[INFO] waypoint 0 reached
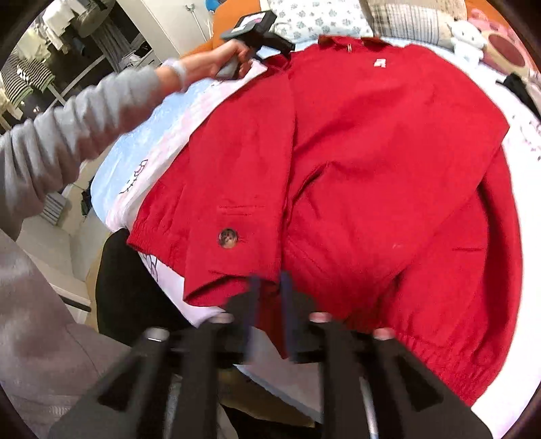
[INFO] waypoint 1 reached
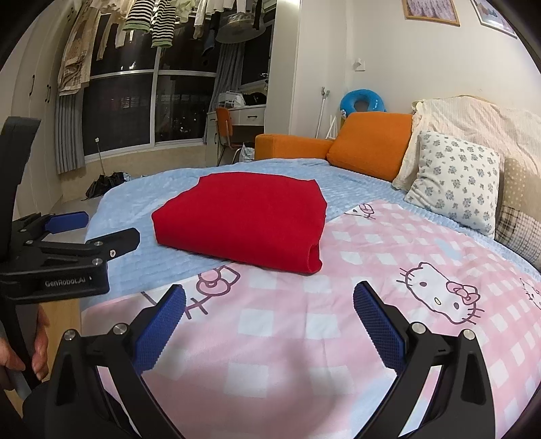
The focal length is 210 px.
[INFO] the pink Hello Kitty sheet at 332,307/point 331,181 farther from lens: Point 331,181.
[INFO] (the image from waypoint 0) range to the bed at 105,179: 62.0 centimetres.
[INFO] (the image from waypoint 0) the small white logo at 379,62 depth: 28.1 centimetres.
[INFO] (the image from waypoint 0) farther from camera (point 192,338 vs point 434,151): Point 434,151.
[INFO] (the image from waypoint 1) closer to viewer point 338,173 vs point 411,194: Point 411,194.
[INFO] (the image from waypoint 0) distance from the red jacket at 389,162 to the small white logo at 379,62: 31.2 centimetres.
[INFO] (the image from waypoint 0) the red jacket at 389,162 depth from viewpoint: 17.0 centimetres.
